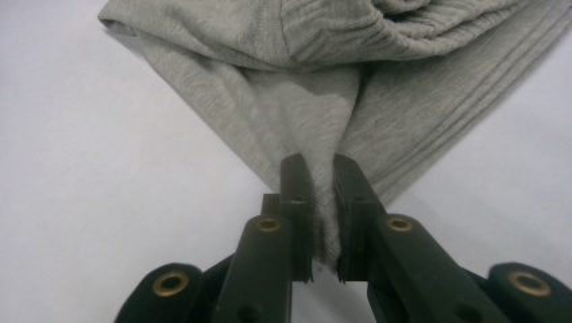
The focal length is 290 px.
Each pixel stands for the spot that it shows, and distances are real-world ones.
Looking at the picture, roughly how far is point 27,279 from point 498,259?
0.171 m

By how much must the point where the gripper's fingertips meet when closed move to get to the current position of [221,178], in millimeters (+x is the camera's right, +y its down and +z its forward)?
(-36, 1, 12)

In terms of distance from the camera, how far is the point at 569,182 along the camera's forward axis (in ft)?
0.375

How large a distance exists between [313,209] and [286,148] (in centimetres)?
3.0

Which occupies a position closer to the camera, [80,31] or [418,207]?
[418,207]

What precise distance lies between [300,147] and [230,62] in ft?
0.204

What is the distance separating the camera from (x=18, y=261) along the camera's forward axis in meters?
0.112

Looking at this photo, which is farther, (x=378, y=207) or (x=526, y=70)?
(x=526, y=70)

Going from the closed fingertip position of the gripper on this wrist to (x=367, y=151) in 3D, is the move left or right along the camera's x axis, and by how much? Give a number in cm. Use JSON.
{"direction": "right", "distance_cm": 2.0}

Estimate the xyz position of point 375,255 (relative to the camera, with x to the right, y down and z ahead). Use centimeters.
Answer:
(2.1, 2.2, 6.9)

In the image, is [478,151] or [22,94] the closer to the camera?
[478,151]

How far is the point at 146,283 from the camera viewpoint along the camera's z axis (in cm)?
5.6

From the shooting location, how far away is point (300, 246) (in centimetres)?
7.5

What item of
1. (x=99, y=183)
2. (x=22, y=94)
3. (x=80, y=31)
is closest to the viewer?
(x=99, y=183)

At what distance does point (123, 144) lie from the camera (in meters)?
0.135

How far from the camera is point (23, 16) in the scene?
18.6 centimetres

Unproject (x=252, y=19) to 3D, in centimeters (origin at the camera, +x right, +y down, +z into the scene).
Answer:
(-1.4, -6.1, 12.5)

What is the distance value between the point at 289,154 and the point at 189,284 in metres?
0.059

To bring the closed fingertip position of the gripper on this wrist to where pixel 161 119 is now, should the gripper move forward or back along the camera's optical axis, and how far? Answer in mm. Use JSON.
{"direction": "forward", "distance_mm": 29}

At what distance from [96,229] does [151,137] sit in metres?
0.045

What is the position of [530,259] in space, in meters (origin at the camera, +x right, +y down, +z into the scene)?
(0.086, 0.034, 0.102)

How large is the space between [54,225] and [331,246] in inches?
4.41

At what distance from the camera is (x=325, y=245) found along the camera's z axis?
8.3cm

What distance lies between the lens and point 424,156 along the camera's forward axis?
0.100 meters

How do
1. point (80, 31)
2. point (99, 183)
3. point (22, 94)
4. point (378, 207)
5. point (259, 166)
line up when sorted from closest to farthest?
point (378, 207) → point (259, 166) → point (99, 183) → point (22, 94) → point (80, 31)

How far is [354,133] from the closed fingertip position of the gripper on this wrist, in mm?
24

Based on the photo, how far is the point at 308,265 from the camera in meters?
0.076
